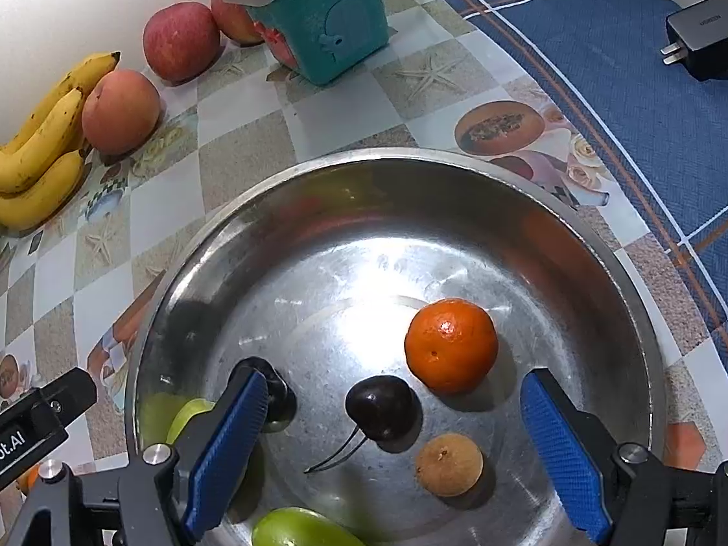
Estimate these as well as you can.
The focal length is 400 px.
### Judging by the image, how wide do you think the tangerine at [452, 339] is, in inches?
1.4 inches

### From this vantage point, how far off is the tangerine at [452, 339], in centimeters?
14.0 centimeters

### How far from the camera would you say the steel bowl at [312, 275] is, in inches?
7.7 inches

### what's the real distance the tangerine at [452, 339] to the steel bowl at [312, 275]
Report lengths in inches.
3.3 inches

